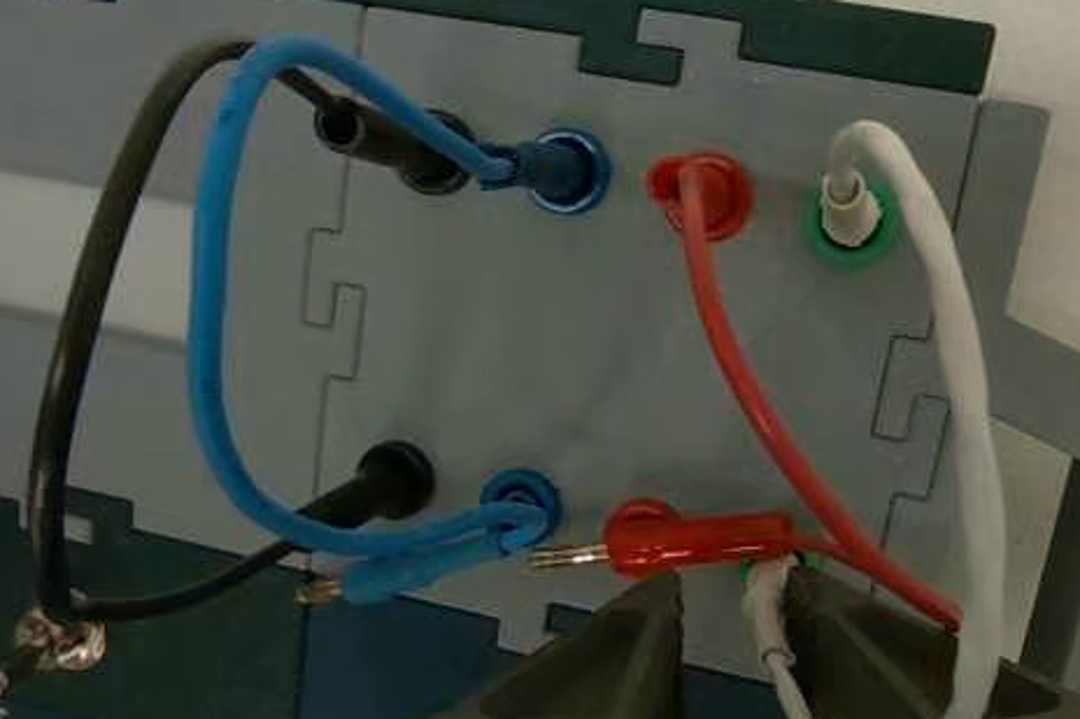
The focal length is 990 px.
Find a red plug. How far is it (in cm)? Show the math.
Pixel: (652, 538)
Edge pixels: (532, 555), (785, 516)
Size in the image = √((785 − 532)² + (555 − 516)²) = 256 px
Real size ≈ 4.2 cm
Distance = focal length × real size ÷ size in the image = 990 × 4.2 ÷ 256 = 16.2 cm
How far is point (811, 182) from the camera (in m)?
0.15
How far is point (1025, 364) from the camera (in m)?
0.15
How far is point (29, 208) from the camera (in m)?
0.18
